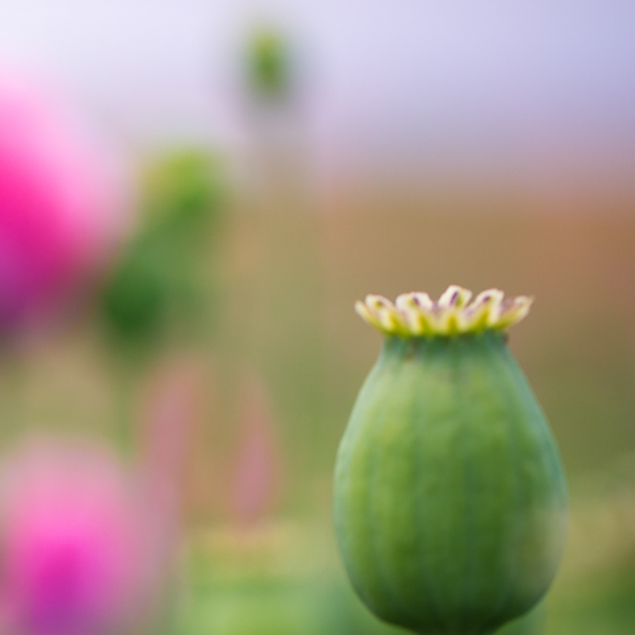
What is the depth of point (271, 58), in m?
2.007
